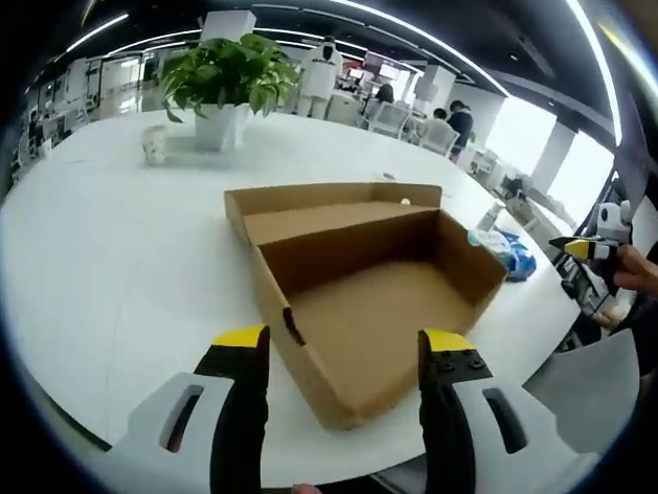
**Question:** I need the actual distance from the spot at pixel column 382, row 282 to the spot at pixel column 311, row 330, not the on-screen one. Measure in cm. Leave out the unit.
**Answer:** 12.5

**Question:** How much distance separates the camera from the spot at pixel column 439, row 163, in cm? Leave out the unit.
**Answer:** 96.4

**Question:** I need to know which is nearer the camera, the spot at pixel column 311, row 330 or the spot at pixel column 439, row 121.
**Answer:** spot at pixel column 311, row 330

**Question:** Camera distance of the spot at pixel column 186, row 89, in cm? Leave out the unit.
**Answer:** 31.1

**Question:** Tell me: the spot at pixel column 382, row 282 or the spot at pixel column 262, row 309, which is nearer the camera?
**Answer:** spot at pixel column 262, row 309

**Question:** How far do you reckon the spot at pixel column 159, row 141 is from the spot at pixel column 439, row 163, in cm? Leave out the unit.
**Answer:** 114.4

